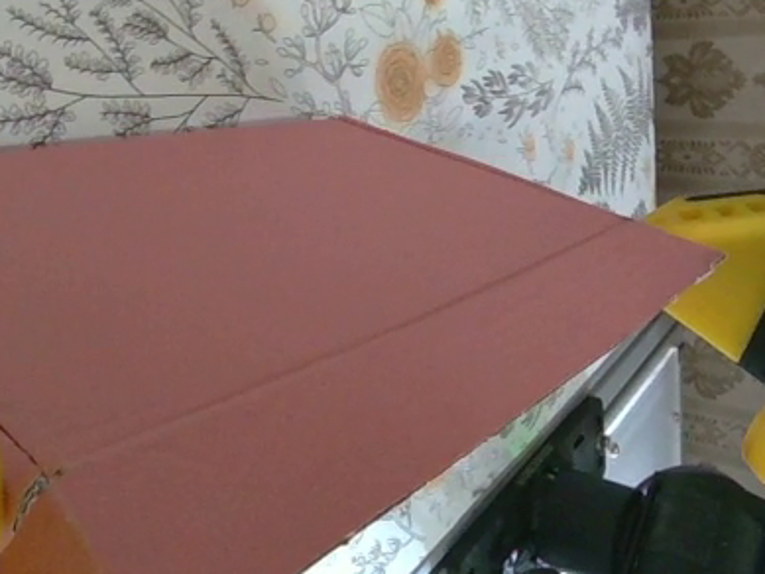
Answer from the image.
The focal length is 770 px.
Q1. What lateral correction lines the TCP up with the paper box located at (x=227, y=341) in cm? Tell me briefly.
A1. Estimate: 2.7 cm to the left.

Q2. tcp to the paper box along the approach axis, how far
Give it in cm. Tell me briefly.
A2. The paper box is 4.0 cm ahead.

